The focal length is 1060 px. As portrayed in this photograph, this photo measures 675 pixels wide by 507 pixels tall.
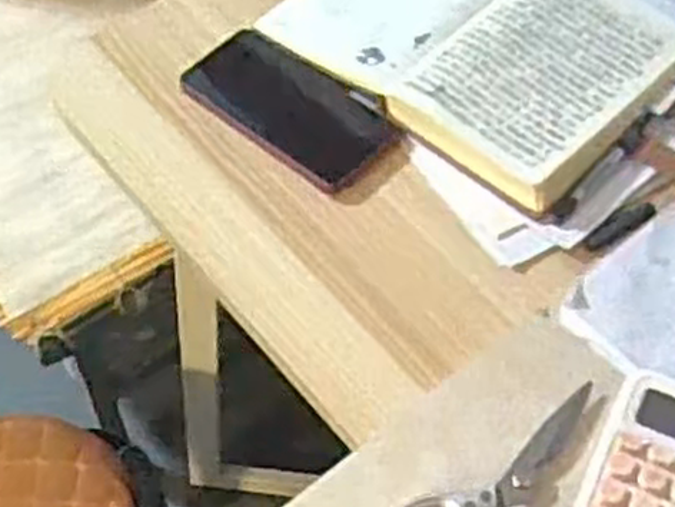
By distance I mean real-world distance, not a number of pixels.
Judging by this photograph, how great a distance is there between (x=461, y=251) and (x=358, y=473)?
0.615 ft

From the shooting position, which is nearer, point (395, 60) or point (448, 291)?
point (448, 291)

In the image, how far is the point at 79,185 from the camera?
1.141m

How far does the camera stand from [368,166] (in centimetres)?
80.0

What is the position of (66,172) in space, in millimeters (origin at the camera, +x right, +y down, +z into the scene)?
(-294, -87, 1157)

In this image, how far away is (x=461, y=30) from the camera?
32.56 inches

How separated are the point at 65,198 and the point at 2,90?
0.203 meters

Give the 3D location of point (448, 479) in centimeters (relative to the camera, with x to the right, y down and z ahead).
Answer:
(6.6, 13.4, 62.6)

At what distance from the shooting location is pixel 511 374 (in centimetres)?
67.8

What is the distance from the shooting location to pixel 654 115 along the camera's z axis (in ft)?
2.640

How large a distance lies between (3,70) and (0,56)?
24 mm

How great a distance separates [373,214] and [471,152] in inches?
3.19

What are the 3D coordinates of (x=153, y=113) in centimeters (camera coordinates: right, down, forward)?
(-14.1, -10.6, 82.5)

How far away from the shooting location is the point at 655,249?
2.418 ft

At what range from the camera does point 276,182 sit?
2.569ft

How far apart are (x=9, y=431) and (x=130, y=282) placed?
19.6cm

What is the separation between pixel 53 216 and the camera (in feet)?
3.672

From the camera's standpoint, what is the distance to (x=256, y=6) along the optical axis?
0.883 m

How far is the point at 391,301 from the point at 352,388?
0.228 feet
